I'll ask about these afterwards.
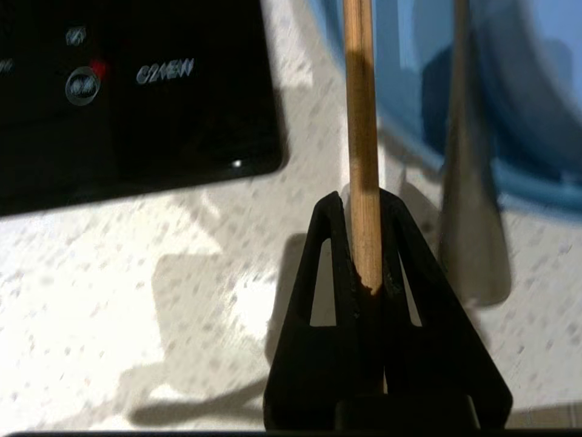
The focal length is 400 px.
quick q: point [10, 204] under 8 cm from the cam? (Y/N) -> N
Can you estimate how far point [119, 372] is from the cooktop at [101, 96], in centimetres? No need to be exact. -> It comes to 11 cm.
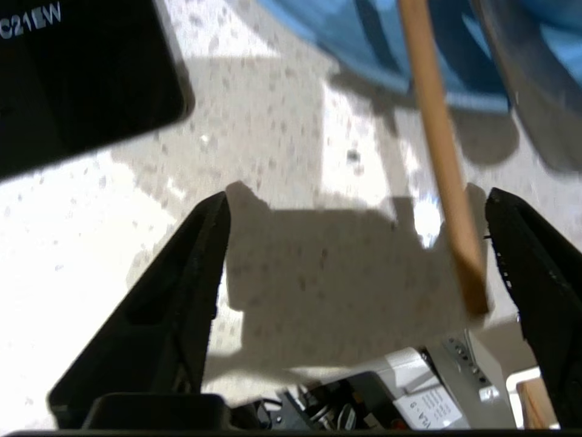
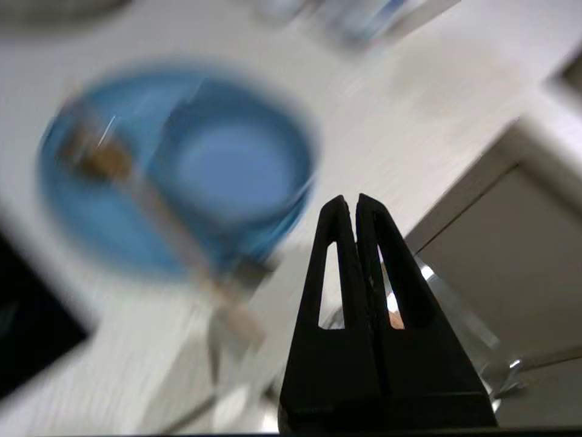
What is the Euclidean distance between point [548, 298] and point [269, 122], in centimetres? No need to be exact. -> It's about 59 cm.
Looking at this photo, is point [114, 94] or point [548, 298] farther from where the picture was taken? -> point [548, 298]
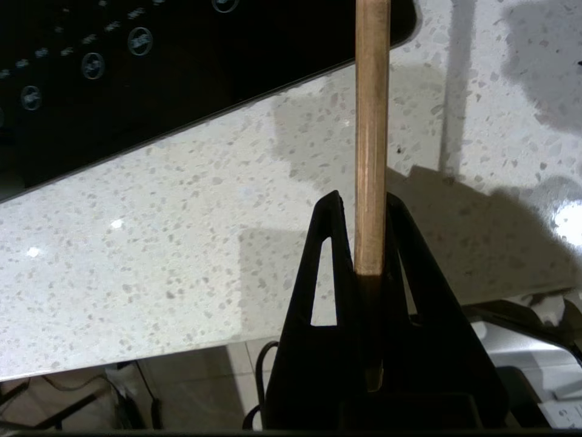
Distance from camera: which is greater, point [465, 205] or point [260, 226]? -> point [260, 226]
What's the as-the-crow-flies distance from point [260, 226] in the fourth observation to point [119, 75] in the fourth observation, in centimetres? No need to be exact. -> Roughly 10 cm.
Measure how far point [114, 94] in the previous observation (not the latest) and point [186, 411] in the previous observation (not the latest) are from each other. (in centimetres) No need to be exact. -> They're about 26 cm apart.
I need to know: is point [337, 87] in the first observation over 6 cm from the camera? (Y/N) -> Y
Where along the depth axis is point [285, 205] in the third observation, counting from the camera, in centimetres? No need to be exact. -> 33 cm or so.
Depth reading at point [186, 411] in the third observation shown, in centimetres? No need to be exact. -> It's about 25 cm away.
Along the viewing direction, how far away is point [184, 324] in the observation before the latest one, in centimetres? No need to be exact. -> Estimated at 28 cm.
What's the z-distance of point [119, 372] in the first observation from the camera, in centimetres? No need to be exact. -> Roughly 16 cm from the viewpoint.
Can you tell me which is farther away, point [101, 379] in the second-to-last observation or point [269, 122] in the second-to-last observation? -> Point [269, 122] in the second-to-last observation is more distant.
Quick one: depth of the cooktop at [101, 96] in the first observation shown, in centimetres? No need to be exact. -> Somewhere near 16 cm.
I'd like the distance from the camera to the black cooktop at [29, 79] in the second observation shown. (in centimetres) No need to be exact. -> About 14 cm.
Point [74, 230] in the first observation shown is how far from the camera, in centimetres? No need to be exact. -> Looks like 17 cm.
